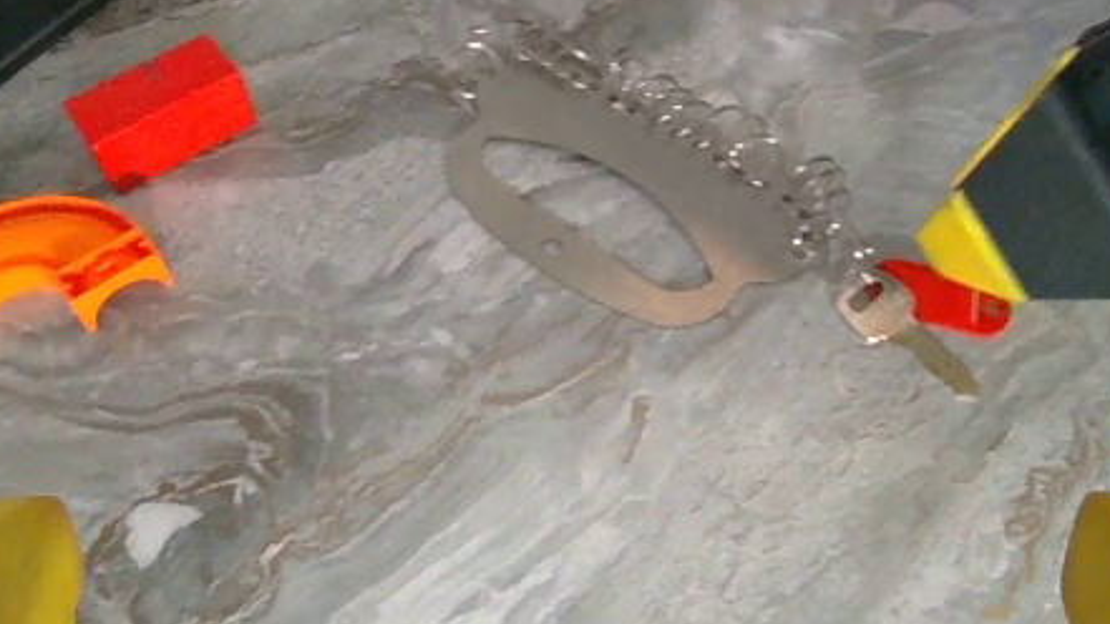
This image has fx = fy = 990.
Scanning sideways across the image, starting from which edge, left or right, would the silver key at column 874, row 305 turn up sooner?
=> right
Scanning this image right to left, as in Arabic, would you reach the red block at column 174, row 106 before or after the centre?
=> after
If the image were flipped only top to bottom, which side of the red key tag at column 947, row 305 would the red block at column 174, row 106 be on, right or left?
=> left
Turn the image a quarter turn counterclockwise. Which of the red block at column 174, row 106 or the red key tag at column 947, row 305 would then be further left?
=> the red block
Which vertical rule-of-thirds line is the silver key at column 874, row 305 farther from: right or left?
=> left
